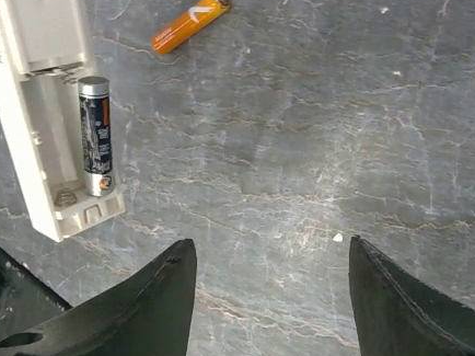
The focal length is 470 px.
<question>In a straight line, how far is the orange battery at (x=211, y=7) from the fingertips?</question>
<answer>Roughly 0.126 metres.</answer>
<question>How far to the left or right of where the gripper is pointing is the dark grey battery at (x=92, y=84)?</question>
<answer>0.059 metres left.</answer>
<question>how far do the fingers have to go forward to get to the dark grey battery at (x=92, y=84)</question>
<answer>Roughly 0.046 metres.</answer>
